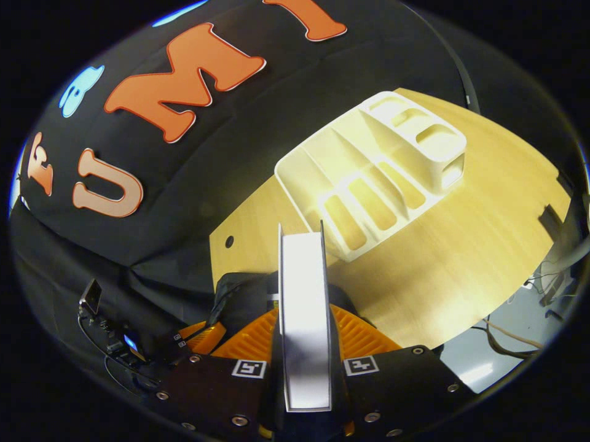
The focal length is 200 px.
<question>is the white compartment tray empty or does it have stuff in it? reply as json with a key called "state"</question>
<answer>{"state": "empty"}</answer>
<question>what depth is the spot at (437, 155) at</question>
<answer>25 centimeters.</answer>
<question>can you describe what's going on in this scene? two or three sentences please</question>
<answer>a gripper with orange fingers is holding a book-like object with white page edges in front of a light wooden table. a white tray with several compartments sits on the table. behind it is a black cloth backdrop with big colorful letters on it, and there are some cables around the edges.</answer>
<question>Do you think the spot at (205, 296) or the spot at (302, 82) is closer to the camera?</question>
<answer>The spot at (302, 82).</answer>
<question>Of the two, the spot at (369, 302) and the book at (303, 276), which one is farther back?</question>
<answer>The spot at (369, 302).</answer>
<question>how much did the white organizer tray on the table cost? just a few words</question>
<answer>can't tell from the photo</answer>
